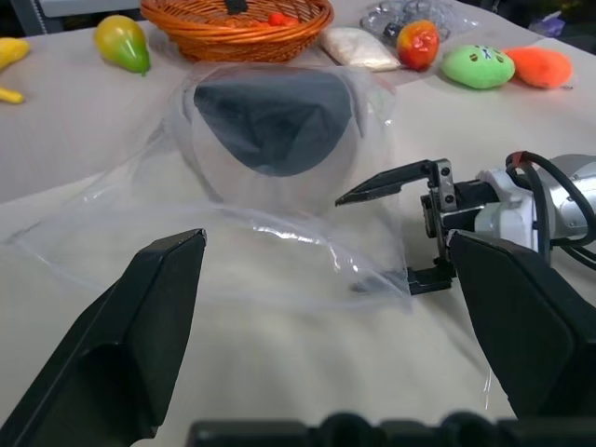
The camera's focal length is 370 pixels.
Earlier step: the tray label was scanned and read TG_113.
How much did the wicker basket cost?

Can't tell from the photo

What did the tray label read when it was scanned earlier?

The tray label read TG_113.

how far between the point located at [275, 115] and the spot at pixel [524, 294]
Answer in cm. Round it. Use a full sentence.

The point located at [275, 115] and the spot at pixel [524, 294] sit about 30 centimetres from each other.

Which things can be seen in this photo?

A clear plastic bag with something grey at it, a wicker basket, several toy-like fruits and vegetables, a small pale packet, and robot grippers are on or over a pale table.

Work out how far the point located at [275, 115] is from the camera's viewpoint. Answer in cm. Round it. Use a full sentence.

The camera is separated from the point located at [275, 115] by 34 centimetres.

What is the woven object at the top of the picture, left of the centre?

A wicker basket

